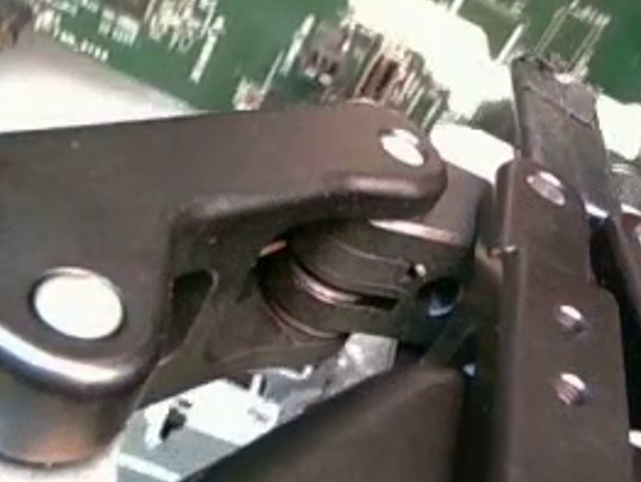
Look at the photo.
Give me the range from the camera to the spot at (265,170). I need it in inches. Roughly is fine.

4

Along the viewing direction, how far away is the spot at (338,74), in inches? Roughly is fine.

9

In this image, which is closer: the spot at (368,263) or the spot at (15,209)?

spot at (15,209)

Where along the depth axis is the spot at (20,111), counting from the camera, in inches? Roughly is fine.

10

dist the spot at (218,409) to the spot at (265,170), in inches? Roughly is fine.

4

